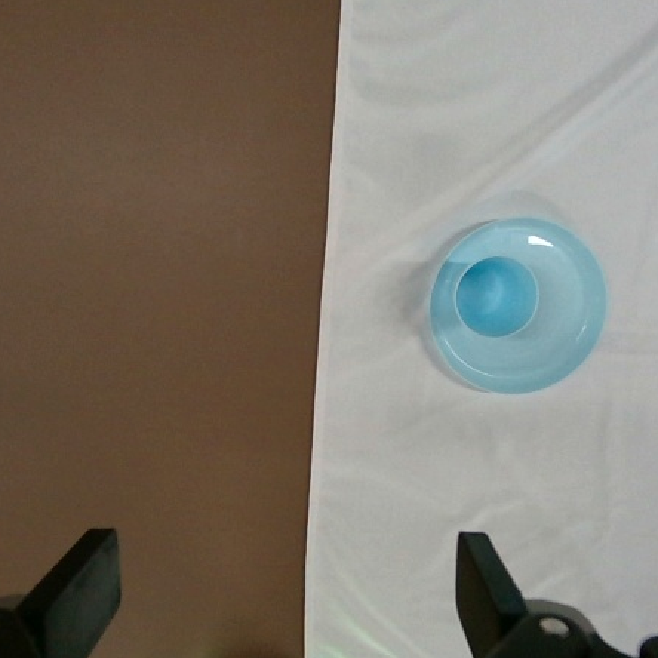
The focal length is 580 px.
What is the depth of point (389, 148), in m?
0.583
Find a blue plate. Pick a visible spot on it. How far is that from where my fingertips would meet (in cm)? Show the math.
Where the fingertips would meet: at (287, 564), depth ≈ 16.4 cm
Blue plate: at (517, 297), depth ≈ 60.0 cm
Ahead = object depth - fingertip depth = 60.0 - 16.4 = 43.6 cm
Right of the fingertips ≈ 21.4 cm
Down from the fingertips ≈ -11.5 cm
Total distance = √(ahead² + right² + down²) = √(43.6² + 21.4² + (-11.5)²) = 49.9 cm
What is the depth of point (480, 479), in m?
0.645
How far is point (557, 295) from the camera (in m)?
0.599
